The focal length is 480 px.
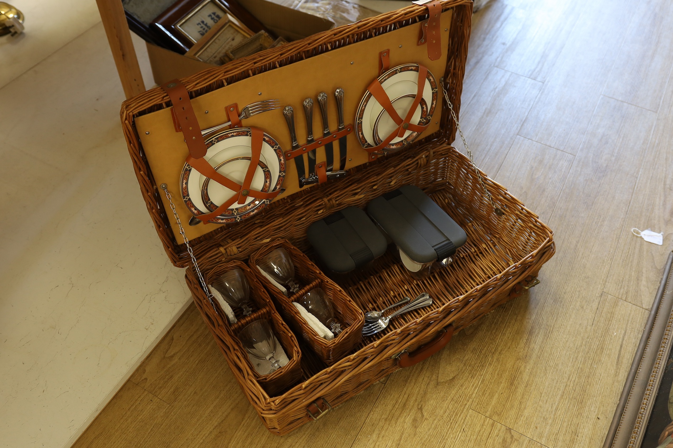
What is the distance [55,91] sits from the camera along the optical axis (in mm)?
1792

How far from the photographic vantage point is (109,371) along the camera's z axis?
1.15 meters

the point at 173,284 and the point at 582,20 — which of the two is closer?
the point at 173,284

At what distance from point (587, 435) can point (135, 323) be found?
1111 millimetres

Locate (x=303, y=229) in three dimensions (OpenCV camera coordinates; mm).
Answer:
(-83, 13, 1218)

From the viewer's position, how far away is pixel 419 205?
124 centimetres

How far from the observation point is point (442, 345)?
3.62 ft

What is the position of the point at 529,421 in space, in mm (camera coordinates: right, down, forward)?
(439, 451, 1093)

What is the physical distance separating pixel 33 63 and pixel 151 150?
4.62 feet

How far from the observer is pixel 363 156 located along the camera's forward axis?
123 cm

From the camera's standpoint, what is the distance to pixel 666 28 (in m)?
2.17

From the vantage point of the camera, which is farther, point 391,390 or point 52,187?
point 52,187

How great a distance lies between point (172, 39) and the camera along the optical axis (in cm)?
143

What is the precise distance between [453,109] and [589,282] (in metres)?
0.62

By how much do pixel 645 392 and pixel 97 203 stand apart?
1.57 metres

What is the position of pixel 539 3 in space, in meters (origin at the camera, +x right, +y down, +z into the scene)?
(0.97, -1.06, 2.30)

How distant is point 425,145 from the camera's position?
1.32 metres

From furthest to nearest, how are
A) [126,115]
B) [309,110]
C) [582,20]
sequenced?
[582,20] > [309,110] > [126,115]

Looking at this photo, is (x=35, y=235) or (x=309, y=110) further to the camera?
(x=35, y=235)

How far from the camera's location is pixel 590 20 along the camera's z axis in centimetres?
221

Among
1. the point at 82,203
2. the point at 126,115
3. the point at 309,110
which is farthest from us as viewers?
the point at 82,203

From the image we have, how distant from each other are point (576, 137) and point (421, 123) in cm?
82

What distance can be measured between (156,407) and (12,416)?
0.32m
